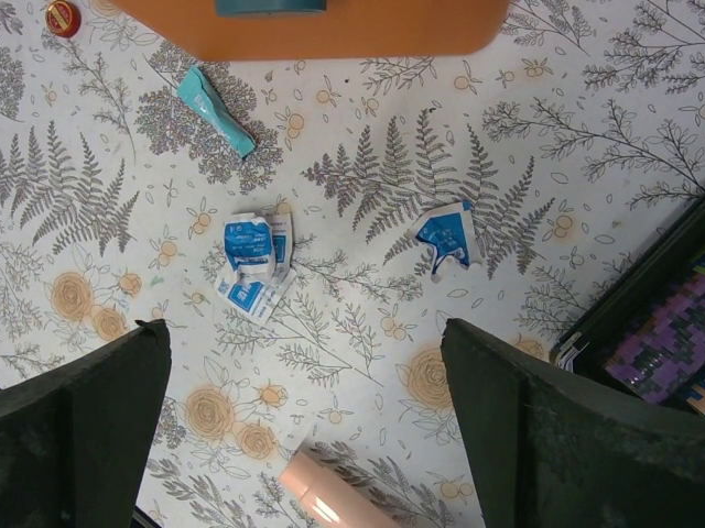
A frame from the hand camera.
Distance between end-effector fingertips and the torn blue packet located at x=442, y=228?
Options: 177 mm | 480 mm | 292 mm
177 mm
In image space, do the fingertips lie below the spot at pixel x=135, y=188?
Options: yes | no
yes
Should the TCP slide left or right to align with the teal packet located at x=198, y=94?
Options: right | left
left
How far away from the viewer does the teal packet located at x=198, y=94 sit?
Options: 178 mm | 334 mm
334 mm
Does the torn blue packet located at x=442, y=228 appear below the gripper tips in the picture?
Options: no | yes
no
